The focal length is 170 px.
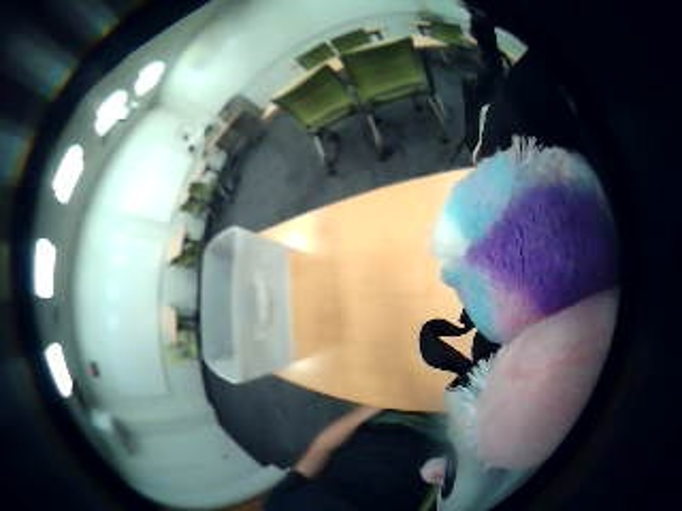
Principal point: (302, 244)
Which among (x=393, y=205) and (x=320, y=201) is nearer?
(x=393, y=205)

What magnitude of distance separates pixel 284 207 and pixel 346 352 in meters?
1.326

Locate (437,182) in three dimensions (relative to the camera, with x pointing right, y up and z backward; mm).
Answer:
(281, 131, -269)

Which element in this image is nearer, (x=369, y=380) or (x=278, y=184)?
(x=369, y=380)

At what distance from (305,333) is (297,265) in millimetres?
185

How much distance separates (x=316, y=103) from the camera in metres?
0.836

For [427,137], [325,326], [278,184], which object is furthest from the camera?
[278,184]

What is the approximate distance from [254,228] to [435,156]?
1.672 meters

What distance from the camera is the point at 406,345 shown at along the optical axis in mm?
258

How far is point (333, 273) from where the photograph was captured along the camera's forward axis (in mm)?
387

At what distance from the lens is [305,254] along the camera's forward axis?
446 millimetres

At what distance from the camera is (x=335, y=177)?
1.210 metres

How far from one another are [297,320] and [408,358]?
28.2 cm

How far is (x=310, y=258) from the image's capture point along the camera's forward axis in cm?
43.6

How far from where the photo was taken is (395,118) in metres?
0.967

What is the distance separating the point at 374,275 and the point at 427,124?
1.258m

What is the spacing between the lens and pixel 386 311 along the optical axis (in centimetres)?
29.6

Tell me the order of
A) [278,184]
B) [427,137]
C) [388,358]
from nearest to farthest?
[388,358] < [427,137] < [278,184]

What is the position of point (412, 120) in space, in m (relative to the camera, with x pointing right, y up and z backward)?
(0.808, 0.921, -0.879)

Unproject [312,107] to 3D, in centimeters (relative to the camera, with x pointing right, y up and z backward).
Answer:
(6.0, 88.1, -86.2)

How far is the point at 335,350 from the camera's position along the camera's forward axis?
0.345m

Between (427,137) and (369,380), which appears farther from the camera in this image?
(427,137)

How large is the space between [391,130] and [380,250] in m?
1.184
